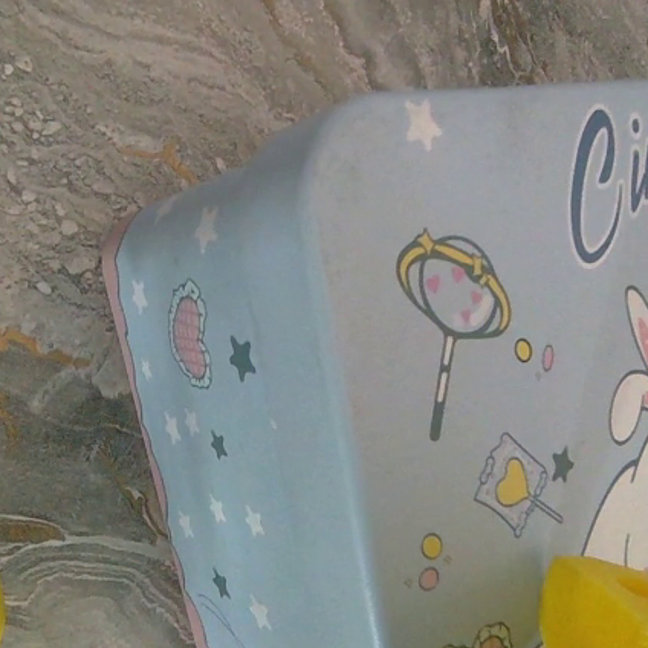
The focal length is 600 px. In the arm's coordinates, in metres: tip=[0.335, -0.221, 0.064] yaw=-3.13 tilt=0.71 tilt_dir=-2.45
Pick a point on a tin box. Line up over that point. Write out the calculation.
Tin box: pixel (375, 306)
Going straight down, the gripper lands at: (268, 593)
Offset right in the picture ≈ -0.003 m
Offset up in the picture ≈ 0.043 m
Picture right, in the arm's axes = (cos(yaw), sin(yaw)) = (cos(-3.13), sin(-3.13)) = (-1.000, -0.012)
Picture up, in the arm's axes = (-sin(yaw), cos(yaw)) = (0.012, -1.000)
Move = offset right * picture right + offset up * picture up = -0.003 * (-1.000, -0.012) + 0.043 * (0.012, -1.000) = (0.004, -0.043) m
Target = tip + move = (0.335, -0.221) + (0.004, -0.043) = (0.339, -0.264) m
Distance to move = sqrt(0.004^2 + (-0.043)^2) = 0.043 m
Lined up before the move (within 0.02 m)? 0.043 >= 0.02, so no
